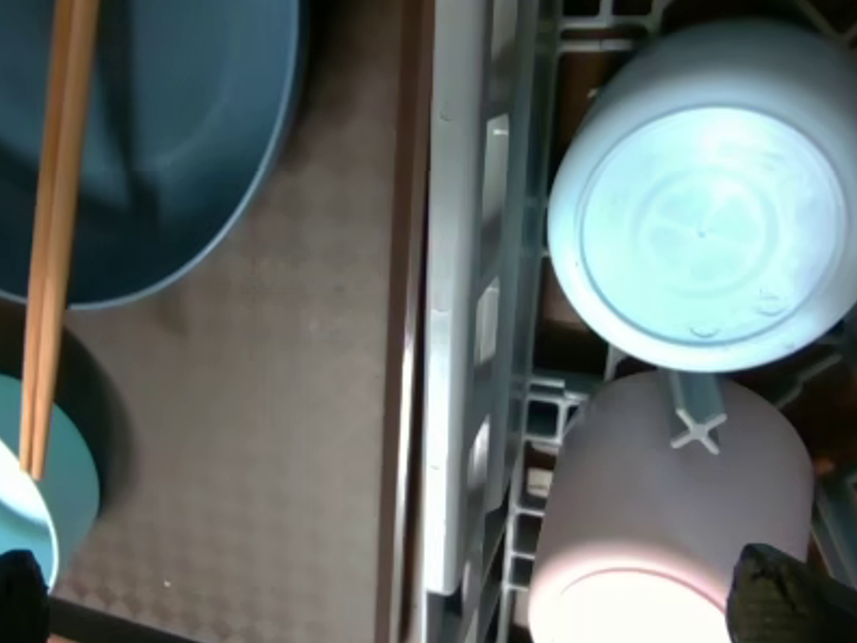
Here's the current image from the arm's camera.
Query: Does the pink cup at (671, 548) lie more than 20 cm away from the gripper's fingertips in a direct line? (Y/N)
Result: N
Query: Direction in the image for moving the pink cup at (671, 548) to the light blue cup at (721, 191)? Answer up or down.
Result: Up
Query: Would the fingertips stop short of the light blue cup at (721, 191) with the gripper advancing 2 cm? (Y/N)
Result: Y
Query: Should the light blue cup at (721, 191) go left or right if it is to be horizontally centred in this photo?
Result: Left
